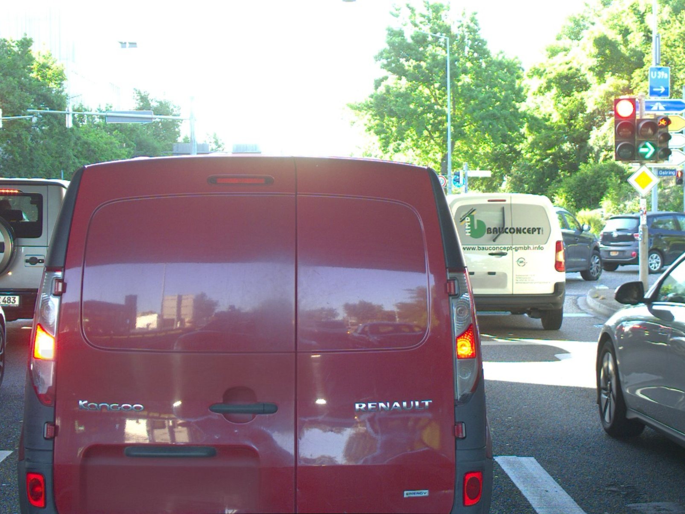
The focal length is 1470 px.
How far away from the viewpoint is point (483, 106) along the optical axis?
7032cm

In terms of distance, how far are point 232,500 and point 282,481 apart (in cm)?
19

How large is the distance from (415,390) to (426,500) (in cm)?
38

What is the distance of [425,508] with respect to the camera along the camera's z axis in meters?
5.12

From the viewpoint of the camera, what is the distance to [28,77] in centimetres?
7811

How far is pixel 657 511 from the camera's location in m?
7.86

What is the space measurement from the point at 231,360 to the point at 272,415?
24 centimetres

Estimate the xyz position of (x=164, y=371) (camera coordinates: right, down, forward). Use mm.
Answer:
(-619, 394, 5097)

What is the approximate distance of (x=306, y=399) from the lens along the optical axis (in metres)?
5.06

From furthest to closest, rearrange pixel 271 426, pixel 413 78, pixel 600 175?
pixel 600 175 → pixel 413 78 → pixel 271 426

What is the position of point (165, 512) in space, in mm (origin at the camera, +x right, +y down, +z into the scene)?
(-614, 875, 5067)

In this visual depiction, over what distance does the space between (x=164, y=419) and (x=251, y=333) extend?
0.42m

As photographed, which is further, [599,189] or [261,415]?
[599,189]

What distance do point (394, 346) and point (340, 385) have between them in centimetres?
23

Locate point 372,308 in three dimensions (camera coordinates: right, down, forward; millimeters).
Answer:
(105, 176, 5097)

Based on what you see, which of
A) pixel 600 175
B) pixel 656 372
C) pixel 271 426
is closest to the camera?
pixel 271 426

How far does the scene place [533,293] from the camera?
1891cm

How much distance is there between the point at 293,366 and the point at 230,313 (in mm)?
285

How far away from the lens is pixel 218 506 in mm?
5045

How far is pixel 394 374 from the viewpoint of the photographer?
5120 mm

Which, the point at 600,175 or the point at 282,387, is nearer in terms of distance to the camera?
the point at 282,387

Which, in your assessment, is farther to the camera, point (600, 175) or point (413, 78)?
point (600, 175)

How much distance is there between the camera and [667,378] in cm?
912
